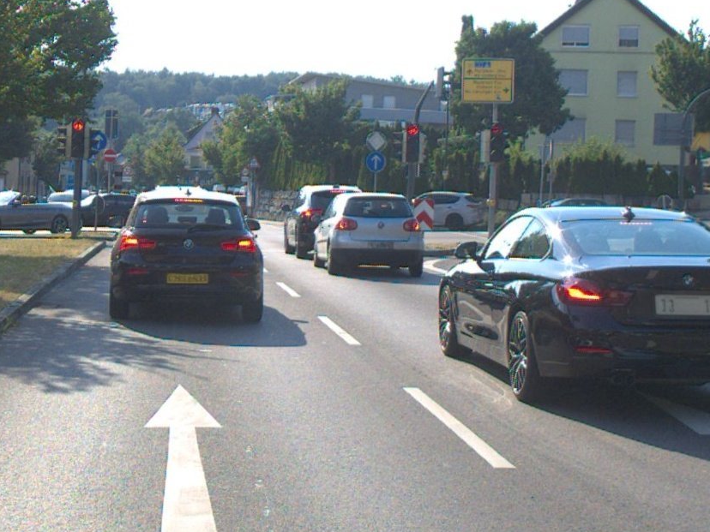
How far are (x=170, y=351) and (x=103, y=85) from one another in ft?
57.8

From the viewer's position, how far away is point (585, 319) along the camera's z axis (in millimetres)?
9428

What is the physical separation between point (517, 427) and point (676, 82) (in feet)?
220

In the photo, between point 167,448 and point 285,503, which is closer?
point 285,503

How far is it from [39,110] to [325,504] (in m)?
23.7

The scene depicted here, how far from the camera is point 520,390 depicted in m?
10.9

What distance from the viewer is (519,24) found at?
226ft

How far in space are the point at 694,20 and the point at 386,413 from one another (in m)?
68.3

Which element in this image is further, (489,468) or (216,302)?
(216,302)

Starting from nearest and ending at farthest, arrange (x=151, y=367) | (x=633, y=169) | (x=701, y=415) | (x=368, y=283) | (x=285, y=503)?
(x=285, y=503) → (x=701, y=415) → (x=151, y=367) → (x=368, y=283) → (x=633, y=169)

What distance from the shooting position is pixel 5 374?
429 inches

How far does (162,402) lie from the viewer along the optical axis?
9.73 metres

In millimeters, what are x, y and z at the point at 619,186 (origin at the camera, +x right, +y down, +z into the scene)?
(13063, -3811, 70688)

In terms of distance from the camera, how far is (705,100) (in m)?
71.7

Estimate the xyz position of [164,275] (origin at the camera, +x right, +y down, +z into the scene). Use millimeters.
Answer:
(-2052, 104, 14835)

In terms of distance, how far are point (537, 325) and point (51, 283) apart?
1116 centimetres

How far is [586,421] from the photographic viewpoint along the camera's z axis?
9.61 m

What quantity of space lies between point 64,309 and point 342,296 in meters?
4.75

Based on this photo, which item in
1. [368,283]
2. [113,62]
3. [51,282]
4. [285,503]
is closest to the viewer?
[285,503]

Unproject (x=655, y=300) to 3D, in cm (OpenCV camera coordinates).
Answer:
(197, 21, 948)

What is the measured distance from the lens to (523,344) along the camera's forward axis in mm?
10456

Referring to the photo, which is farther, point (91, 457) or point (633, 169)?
point (633, 169)

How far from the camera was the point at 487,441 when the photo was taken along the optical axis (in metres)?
8.63
